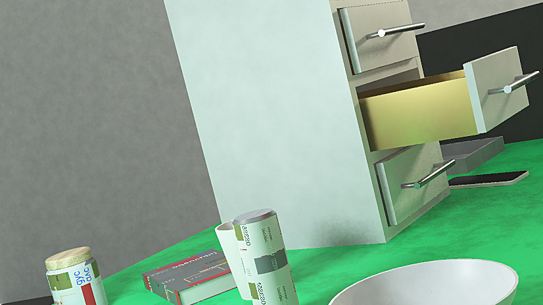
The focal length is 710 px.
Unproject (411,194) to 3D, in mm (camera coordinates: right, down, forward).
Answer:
(225, 68, 1135)

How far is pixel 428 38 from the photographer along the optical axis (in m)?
1.725

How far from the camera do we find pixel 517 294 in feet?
2.433

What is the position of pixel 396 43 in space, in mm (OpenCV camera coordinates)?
(208, -181, 1172)

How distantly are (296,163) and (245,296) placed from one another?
0.259 meters

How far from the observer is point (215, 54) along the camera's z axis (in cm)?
117.2

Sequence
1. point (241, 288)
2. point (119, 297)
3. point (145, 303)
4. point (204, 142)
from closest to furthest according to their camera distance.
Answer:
point (241, 288), point (145, 303), point (119, 297), point (204, 142)

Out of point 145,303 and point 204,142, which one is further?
point 204,142

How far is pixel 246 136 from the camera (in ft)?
3.851

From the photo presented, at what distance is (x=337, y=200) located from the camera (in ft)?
3.614

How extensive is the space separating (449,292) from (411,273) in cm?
4.5

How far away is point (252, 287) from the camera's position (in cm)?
81.5

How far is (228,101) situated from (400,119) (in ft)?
0.976

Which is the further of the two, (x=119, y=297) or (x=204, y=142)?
(x=204, y=142)

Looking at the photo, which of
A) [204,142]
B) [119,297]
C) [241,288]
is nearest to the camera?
[241,288]

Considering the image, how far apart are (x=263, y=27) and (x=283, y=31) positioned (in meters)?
0.037

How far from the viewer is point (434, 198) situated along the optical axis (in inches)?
48.57

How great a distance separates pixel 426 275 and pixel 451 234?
290mm

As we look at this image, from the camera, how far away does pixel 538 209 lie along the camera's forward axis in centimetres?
104.3

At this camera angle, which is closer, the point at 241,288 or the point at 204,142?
the point at 241,288

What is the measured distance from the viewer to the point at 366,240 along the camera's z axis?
108.9 centimetres

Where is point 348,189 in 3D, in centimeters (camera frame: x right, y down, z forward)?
(11.8, 5.7, 108.7)

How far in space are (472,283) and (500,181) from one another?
1.880 ft
